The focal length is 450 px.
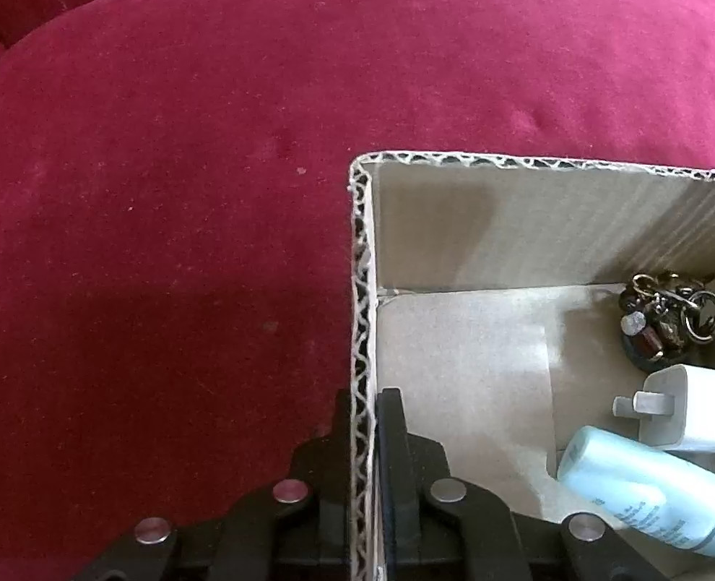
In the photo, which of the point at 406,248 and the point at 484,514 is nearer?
the point at 484,514

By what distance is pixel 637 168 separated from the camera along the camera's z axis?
8.7 centimetres

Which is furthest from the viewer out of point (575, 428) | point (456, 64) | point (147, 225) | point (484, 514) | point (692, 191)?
point (456, 64)

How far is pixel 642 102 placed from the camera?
0.572 feet

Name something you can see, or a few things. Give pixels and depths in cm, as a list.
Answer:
- bottle (661, 494): 9.5 cm

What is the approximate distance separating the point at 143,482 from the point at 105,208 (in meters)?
0.11

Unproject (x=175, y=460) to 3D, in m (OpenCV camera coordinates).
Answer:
(-0.059, 0.055, 0.128)

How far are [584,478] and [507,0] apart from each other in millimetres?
242

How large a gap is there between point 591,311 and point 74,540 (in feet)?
0.66

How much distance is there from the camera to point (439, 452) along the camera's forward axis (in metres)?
0.09

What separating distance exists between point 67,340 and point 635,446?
19.8 centimetres

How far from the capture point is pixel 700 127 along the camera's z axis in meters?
0.17

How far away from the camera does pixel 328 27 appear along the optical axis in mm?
202

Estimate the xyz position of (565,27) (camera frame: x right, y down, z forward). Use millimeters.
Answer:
(114, -145, 196)

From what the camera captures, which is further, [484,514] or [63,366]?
[63,366]

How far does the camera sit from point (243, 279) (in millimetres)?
151

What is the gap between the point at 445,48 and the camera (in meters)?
0.19

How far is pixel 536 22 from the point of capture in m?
0.20
